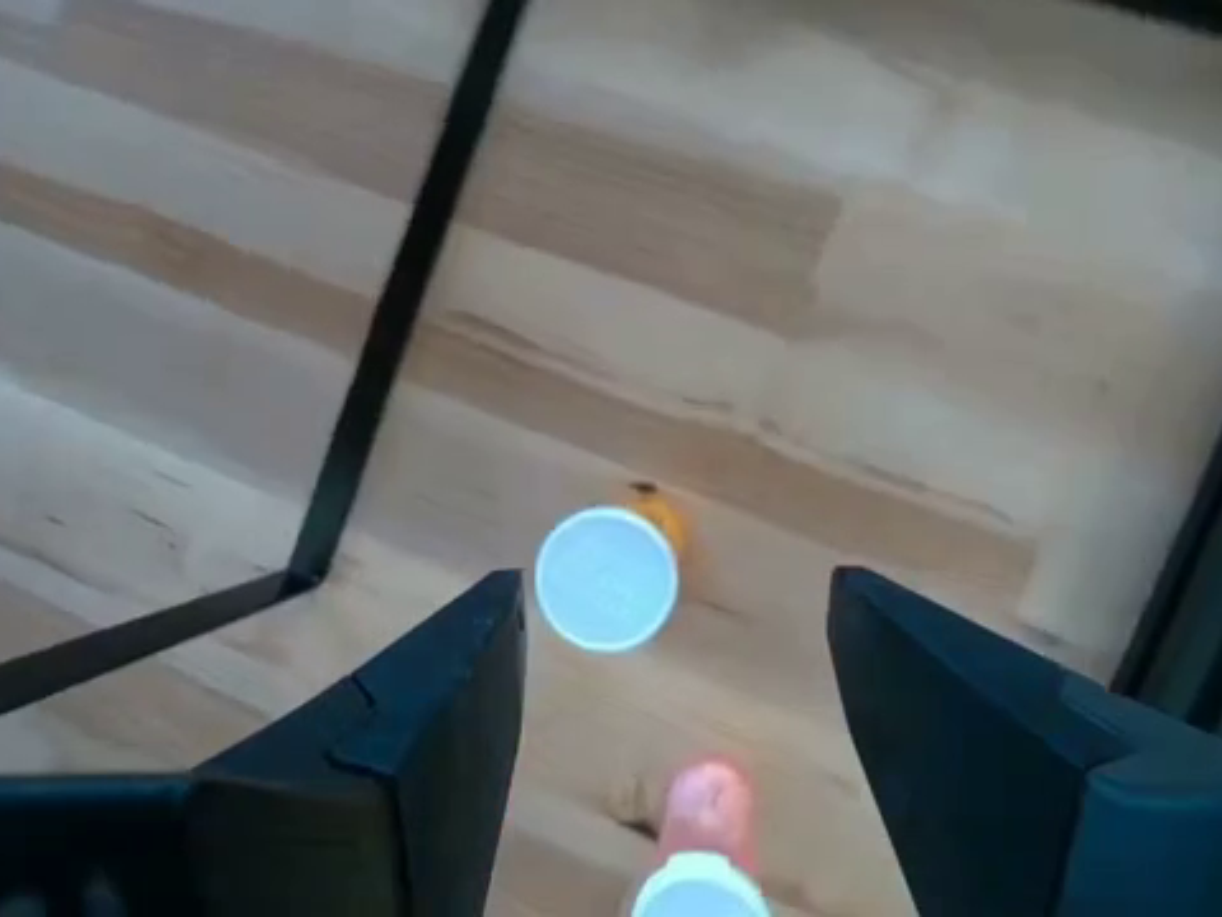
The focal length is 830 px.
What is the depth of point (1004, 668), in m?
0.076
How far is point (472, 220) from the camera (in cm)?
21.8
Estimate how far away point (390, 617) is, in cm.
22.6
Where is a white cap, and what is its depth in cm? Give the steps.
Pixel: (604, 569)
Edges: (607, 508), (607, 650)
Apparent size = 650 - 508 = 142 px
True size ≈ 2.6 cm
Depth = focal length × true size / apparent size = 830 × 2.6 / 142 = 15.2 cm
